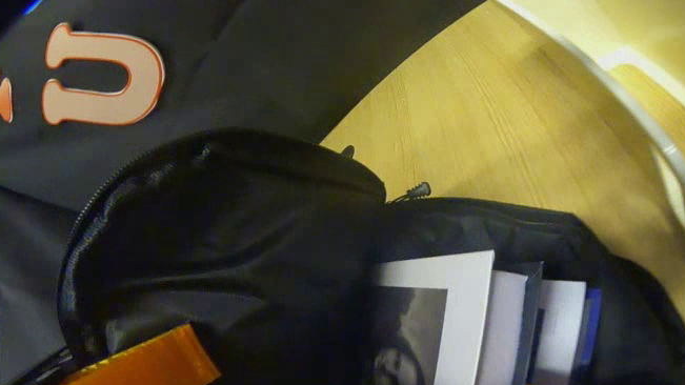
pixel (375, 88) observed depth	593 mm
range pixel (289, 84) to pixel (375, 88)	153 mm
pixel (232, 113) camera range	631 mm
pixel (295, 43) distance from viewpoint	503 mm
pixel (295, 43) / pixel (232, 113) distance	208 mm
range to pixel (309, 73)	564 mm
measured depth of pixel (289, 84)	586 mm
